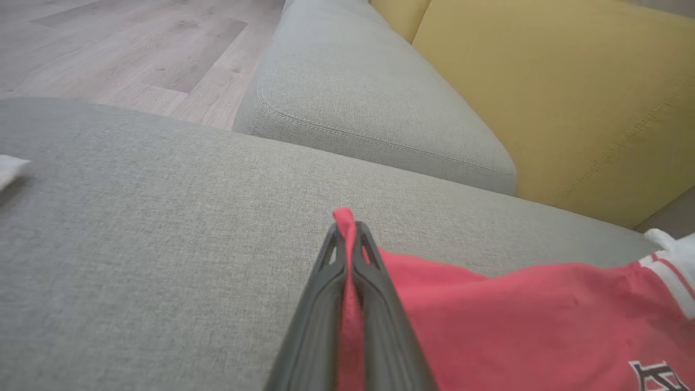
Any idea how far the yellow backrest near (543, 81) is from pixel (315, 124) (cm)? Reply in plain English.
That's roughly 54.8 centimeters.
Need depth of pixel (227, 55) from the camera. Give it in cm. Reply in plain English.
It's about 132.5 centimeters away.
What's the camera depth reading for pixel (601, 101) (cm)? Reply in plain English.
The camera is 46.5 centimeters from pixel (601, 101).
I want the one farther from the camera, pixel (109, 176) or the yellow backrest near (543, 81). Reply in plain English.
Looks like the yellow backrest near (543, 81).
